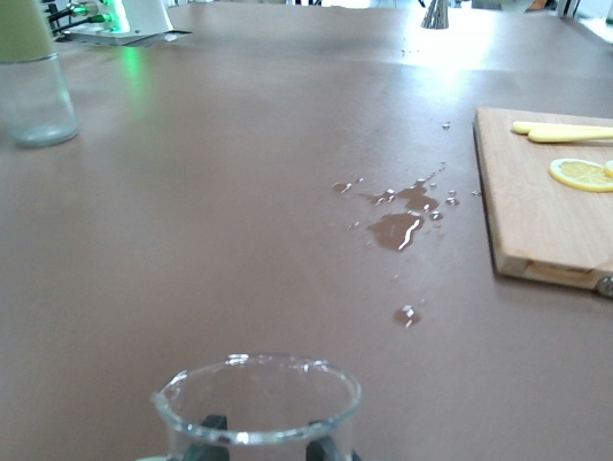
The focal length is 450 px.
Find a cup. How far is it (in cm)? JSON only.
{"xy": [238, 408], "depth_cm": 15.8}
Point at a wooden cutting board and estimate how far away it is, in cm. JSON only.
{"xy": [563, 235], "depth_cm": 30.5}
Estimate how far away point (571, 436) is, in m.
0.200
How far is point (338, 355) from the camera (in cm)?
23.8
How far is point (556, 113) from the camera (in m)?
0.569
